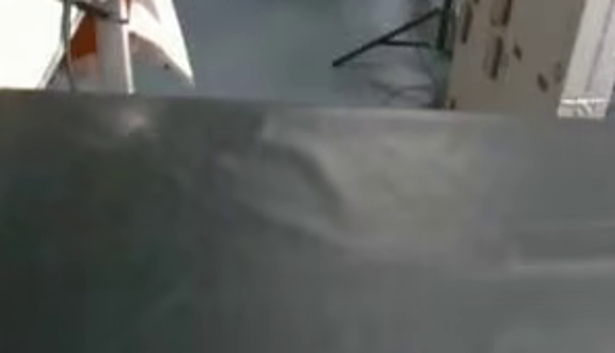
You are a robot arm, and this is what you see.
point (393,71) distance from lens (inches) ... 91.5
point (466,320) distance from lens (inches) ... 12.7
point (277,30) distance from lens (inches) ... 99.4
point (458,152) distance from lens (inches) ... 17.5
point (524,324) distance from lens (inches) ... 12.7
point (435,98) distance from lens (inches) ... 86.4
